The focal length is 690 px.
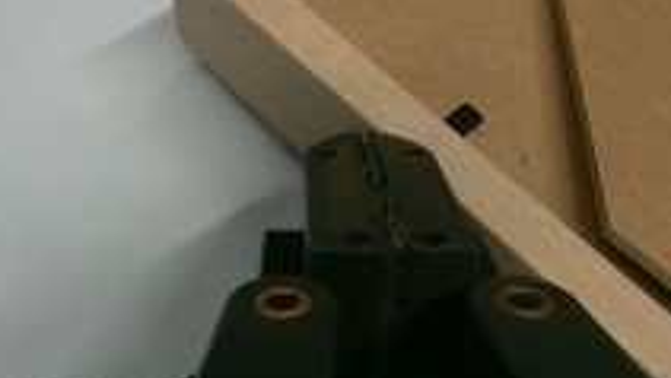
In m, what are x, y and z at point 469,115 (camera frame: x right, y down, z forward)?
(0.019, -0.011, 0.101)

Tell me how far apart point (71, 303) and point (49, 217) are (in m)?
0.017

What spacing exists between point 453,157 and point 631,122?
0.028m

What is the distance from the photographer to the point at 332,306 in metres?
0.068

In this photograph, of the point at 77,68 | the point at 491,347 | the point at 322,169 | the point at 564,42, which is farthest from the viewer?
the point at 77,68

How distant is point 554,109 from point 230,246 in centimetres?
5.9

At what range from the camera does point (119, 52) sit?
142 millimetres

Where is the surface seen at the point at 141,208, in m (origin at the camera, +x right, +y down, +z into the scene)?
(-0.036, 0.003, 0.125)

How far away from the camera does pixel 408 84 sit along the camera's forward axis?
0.104 meters

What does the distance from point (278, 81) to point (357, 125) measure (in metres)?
0.017

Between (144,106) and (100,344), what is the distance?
0.160 ft

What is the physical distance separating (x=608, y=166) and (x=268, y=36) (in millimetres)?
51

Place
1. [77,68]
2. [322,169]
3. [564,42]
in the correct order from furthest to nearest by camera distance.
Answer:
1. [77,68]
2. [564,42]
3. [322,169]

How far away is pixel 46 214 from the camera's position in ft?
0.402

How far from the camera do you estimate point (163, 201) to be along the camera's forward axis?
126 millimetres

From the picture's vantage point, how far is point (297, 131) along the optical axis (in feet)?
0.375

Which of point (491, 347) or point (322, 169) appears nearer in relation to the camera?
point (491, 347)

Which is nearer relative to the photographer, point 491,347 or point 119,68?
point 491,347

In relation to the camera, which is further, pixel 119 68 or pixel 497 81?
pixel 119 68

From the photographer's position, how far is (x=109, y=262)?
0.119 metres

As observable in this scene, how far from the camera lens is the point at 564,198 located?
9.7cm

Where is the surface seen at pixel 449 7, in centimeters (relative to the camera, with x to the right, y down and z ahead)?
(1.9, -3.0, 11.4)

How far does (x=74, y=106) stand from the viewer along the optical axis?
0.442ft
